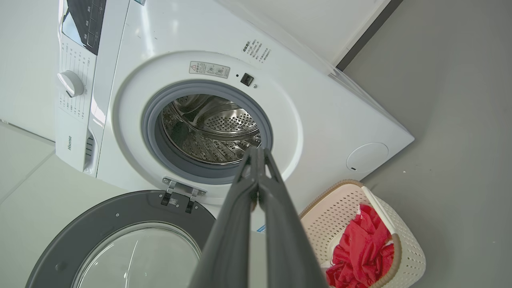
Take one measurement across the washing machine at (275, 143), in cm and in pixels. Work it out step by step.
Actual size ≈ 96.5 cm
Endpoints: (55, 143), (408, 143)
Apparent size = 408 − 55 = 353 px
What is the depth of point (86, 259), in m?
0.45
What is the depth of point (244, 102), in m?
0.46
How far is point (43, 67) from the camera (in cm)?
93.7
